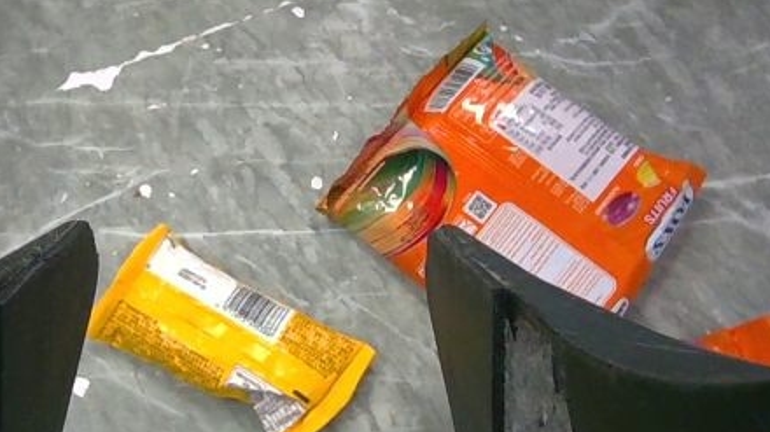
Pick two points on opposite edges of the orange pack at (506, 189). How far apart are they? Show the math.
Actual span ~ 13.9 cm
Edge pixels: (395, 117), (642, 279)
Apparent span = sqrt((642 - 395)**2 + (279 - 117)**2) = 295 px
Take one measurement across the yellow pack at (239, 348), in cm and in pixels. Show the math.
Actual span ~ 12.7 cm
Edge pixels: (119, 269), (337, 412)
Apparent span = sqrt((337 - 119)**2 + (412 - 269)**2) = 261 px
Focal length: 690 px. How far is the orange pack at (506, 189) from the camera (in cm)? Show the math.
Distance from the camera = focal length * actual span / apparent span = 690 * 13.9 / 295 = 32.5 cm
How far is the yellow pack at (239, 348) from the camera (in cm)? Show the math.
Distance from the camera = focal length * actual span / apparent span = 690 * 12.7 / 261 = 33.6 cm
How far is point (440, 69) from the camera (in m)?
0.367
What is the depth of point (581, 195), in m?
0.321
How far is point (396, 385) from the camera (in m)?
0.330
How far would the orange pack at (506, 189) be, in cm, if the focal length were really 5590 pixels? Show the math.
Distance from the camera = focal length * actual span / apparent span = 5590 * 13.9 / 295 = 263.4 cm
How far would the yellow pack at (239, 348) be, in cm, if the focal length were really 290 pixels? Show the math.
Distance from the camera = focal length * actual span / apparent span = 290 * 12.7 / 261 = 14.1 cm
